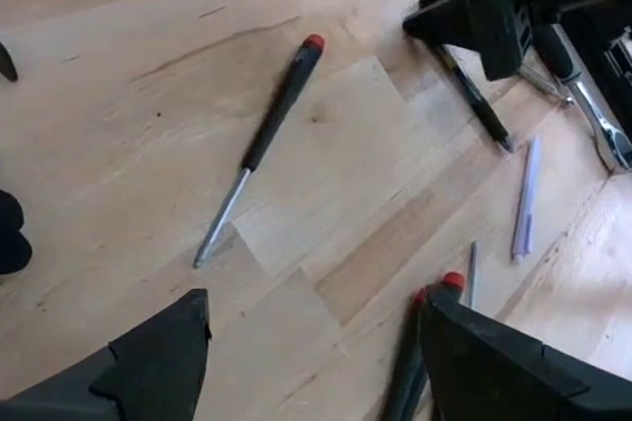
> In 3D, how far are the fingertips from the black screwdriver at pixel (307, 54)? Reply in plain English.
I estimate 215 millimetres.
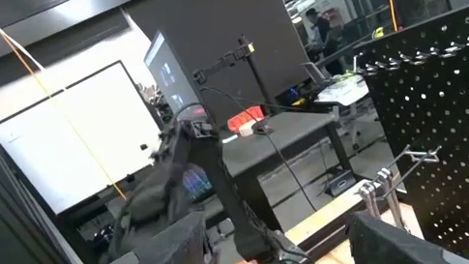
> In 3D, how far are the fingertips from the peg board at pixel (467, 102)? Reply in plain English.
I estimate 341 millimetres.
